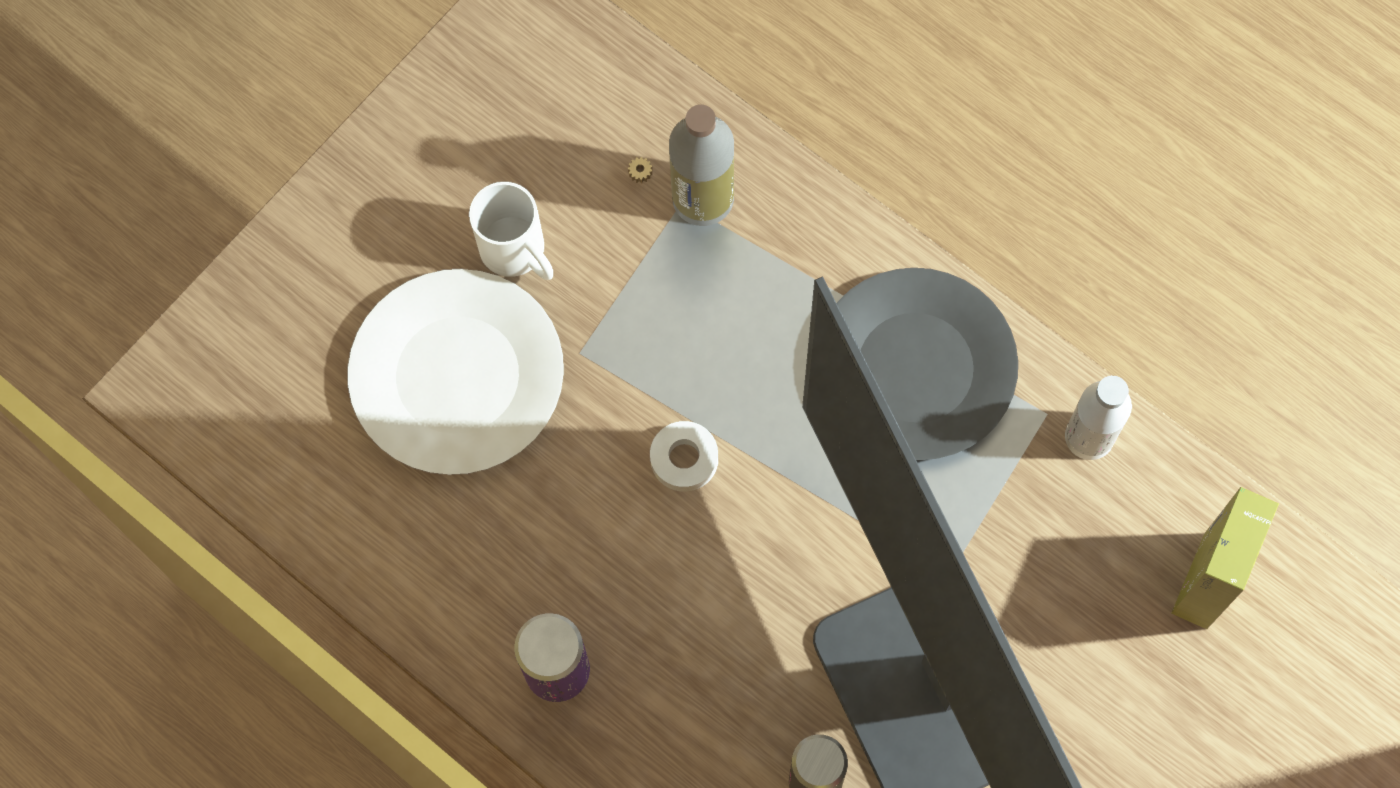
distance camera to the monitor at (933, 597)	206 cm
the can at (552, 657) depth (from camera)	223 cm
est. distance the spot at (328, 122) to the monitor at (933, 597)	152 cm
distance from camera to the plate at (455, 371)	244 cm
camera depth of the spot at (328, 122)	327 cm
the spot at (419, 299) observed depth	246 cm
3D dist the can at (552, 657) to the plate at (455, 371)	37 cm
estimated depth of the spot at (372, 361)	244 cm
